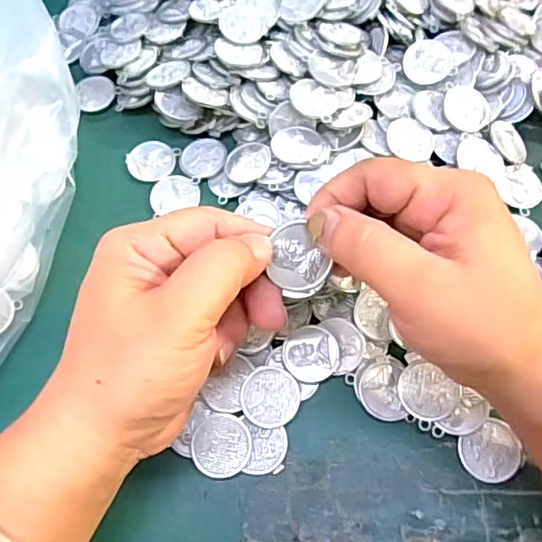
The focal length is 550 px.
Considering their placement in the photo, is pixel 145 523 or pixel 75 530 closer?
pixel 75 530

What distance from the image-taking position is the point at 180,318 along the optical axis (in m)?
0.185

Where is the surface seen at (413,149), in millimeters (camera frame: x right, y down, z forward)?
(86, -73, 329)

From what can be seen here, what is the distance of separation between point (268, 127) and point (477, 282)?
0.595ft

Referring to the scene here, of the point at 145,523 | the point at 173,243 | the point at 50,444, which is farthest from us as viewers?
the point at 145,523

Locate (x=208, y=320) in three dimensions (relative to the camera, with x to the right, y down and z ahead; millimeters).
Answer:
(-22, 17, 191)

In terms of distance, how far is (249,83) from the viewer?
0.334m

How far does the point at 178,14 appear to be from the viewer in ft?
1.191

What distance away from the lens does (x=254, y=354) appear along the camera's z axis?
0.934ft

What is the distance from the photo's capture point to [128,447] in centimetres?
20.0

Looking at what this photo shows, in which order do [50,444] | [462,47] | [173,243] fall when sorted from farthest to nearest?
[462,47]
[173,243]
[50,444]

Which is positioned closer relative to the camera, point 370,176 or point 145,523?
point 370,176

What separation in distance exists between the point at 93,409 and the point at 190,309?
0.048 m

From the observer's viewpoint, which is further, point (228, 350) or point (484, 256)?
point (228, 350)

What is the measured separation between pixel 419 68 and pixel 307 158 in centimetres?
10.3

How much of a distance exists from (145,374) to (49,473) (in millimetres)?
48

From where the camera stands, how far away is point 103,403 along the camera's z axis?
18.6 centimetres

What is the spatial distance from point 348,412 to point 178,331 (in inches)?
4.99

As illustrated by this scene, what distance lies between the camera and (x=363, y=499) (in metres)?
0.263

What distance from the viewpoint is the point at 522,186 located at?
12.98 inches

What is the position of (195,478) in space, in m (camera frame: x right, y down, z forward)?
(-0.037, 0.101, 0.266)

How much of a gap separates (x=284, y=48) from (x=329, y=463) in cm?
24.3

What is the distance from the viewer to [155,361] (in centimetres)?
18.4
